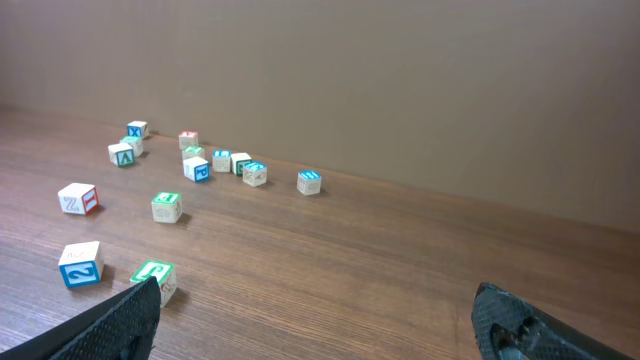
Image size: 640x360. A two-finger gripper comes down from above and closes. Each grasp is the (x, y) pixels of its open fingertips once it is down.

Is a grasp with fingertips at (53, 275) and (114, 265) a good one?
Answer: Yes

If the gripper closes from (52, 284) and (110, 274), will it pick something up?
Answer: Yes

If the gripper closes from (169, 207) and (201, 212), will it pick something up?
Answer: No

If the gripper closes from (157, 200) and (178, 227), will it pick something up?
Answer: Yes

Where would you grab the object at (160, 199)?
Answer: [[148, 211], [186, 214]]

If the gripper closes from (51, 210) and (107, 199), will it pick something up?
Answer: Yes

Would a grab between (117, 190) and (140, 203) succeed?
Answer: No

